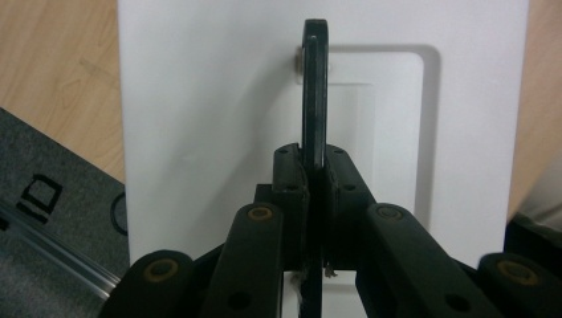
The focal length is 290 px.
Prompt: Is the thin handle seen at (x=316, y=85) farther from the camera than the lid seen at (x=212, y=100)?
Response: No.

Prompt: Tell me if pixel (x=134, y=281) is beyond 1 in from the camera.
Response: Yes.

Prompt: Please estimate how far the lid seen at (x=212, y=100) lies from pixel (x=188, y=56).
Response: Roughly 2.5 cm.

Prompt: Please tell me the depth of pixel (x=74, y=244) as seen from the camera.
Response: Roughly 100.4 cm.

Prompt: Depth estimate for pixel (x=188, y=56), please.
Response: Roughly 14.8 cm.

